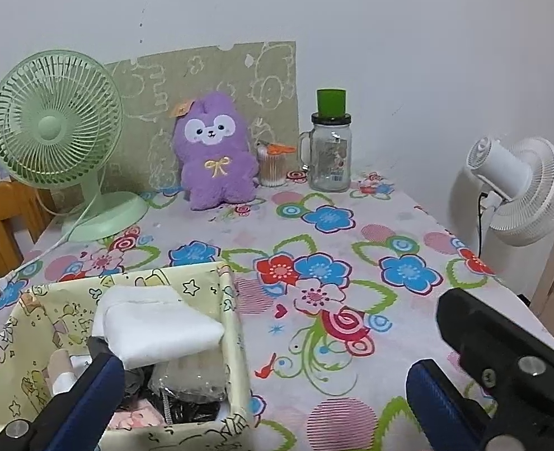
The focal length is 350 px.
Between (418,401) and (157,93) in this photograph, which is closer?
(418,401)

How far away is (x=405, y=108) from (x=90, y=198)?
2.318 feet

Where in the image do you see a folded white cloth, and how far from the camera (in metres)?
[158,330], 0.197 metres

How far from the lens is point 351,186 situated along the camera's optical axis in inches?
26.39

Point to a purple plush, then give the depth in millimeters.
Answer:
(211, 150), 587 millimeters

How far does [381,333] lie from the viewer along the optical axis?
1.078 ft

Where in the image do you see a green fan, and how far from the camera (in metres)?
(55, 128), 0.398 metres

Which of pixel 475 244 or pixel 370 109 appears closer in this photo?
pixel 370 109

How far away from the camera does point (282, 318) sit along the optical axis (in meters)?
0.355

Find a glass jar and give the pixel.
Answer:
[329, 156]

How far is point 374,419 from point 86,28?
0.768m

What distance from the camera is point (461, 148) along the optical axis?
0.825m

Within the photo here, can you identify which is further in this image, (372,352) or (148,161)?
(148,161)

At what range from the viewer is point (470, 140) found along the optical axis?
0.820 metres

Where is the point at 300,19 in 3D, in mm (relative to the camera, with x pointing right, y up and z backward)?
(52, 424, -618)

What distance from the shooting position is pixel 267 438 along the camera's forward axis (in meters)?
0.233

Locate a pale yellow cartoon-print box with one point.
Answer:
[169, 450]

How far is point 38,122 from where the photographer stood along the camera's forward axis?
1.265 feet

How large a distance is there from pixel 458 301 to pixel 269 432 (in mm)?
211

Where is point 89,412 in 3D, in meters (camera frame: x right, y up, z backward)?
(-0.053, -0.052, -0.076)

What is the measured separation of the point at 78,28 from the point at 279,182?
528 mm

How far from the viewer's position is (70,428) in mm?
65
